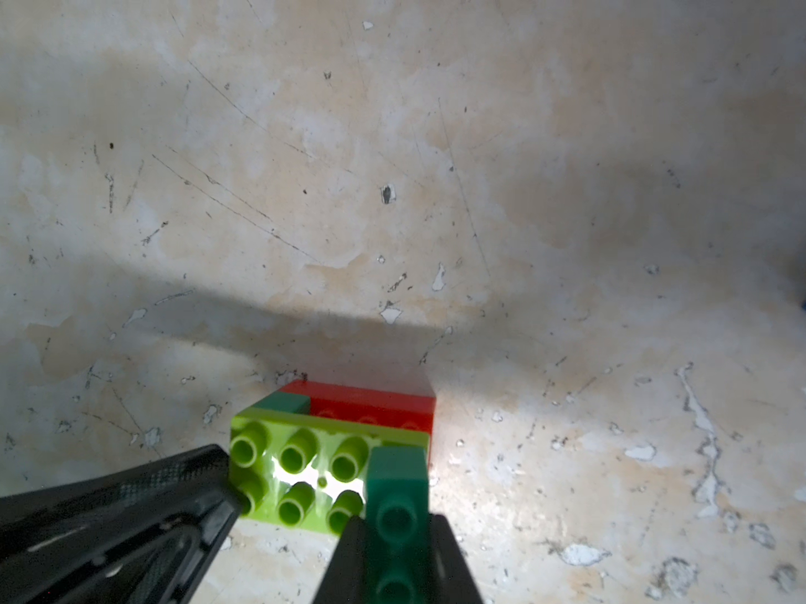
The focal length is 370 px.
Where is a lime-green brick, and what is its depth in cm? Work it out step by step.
Position in the image: (286, 448)
Endpoints: (313, 530), (332, 420)
Size in pixels = √((332 − 313)² + (530 − 420)²) = 112 px
Actual size ≈ 3.2 cm
Distance from the camera = focal length × actual size ÷ size in pixels = 370 × 3.2 ÷ 112 = 10.6 cm
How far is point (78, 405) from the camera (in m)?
0.18
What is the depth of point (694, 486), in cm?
14.1
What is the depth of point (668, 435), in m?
0.14
